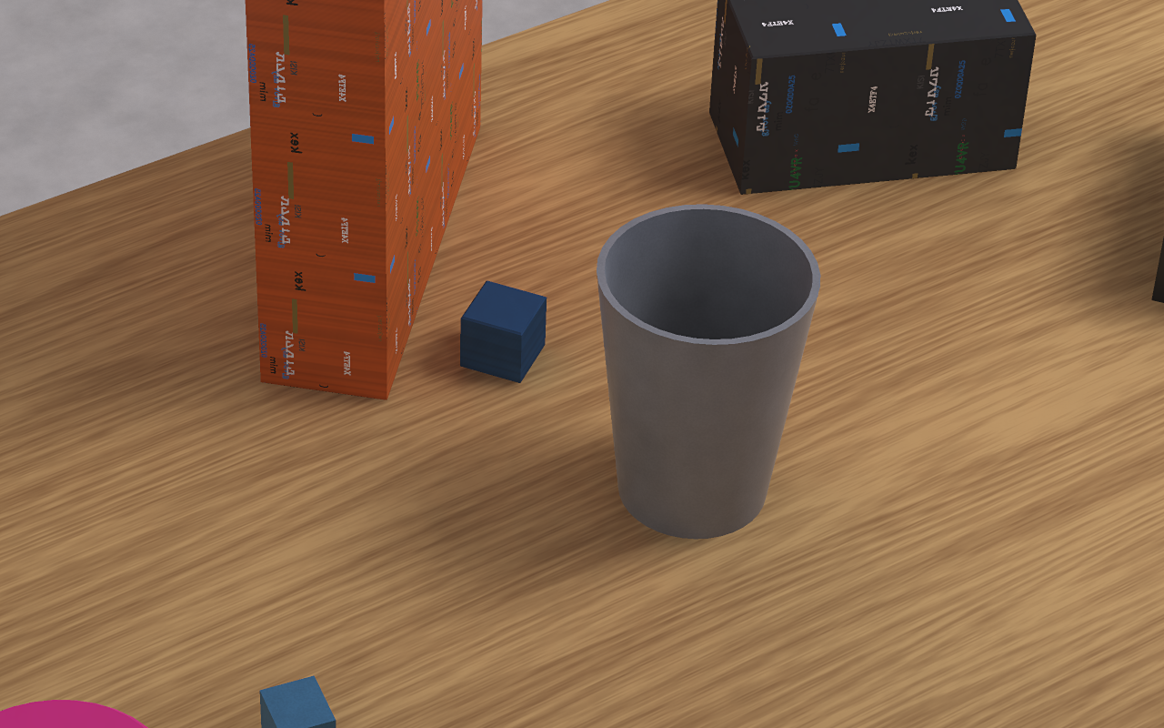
What depth does the camera see the box located at column 867, row 89 at (cm)? Tell me briefly. Answer: Depth: 139 centimeters.
Need depth of the point at column 759, row 510 from the camera. Measure in cm. Tell me briefly. Answer: The depth is 125 centimeters.
How far is the cube located at column 503, row 331 from me, looking through this camera (cm)? Tell me briefly. Answer: Its depth is about 129 centimeters.
Quick sanity check: the cup located at column 702, row 390 more than 70 centimeters out from the camera? Write 1 for yes and 0 for no. Answer: 1
Taking 210 centimeters as the threshold, is the point at column 623, row 410 beyond it from the camera? Write 1 for yes and 0 for no. Answer: 0
Could you tell me how far apart the cup located at column 702, row 390 and the box located at column 867, row 89 really are (cm)? Tell me briefly. Answer: The distance is about 26 centimeters.
